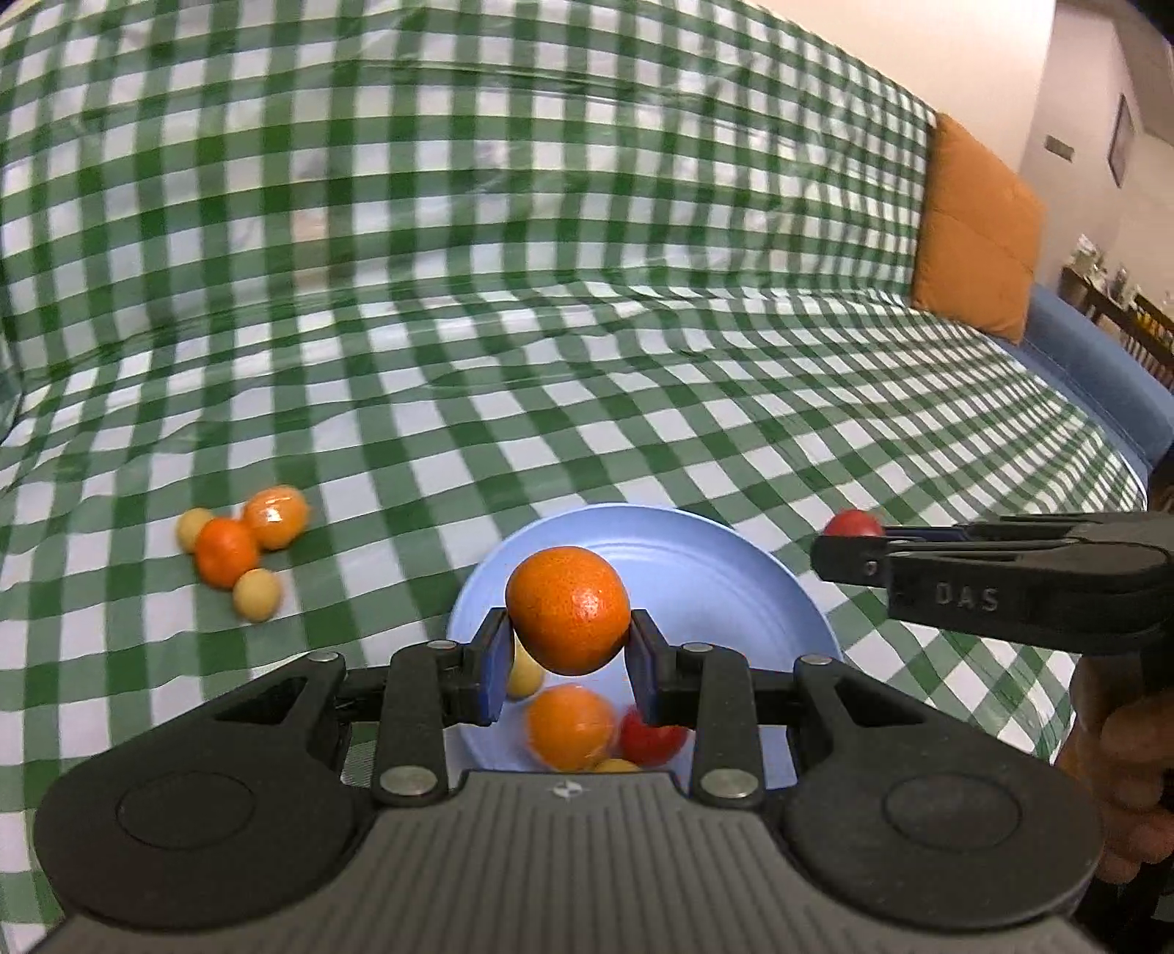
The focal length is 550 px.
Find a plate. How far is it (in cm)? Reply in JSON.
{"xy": [703, 581], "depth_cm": 30.9}
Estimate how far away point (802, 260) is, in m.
0.717
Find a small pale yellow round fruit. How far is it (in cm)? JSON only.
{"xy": [258, 591], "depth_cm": 24.2}
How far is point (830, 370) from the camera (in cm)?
57.6
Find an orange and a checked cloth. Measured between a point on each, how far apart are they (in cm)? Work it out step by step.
Orange: pixel (569, 607), depth ≈ 13.4 cm
Checked cloth: pixel (454, 269), depth ≈ 52.7 cm
Difference across the image ≈ 28.5 cm
Depth difference = 52.7 − 13.4 = 39.3 cm
Distance = √(difference across the image² + depth difference²) = √(28.5² + 39.3²) = 48.5 cm
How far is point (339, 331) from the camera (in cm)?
43.8
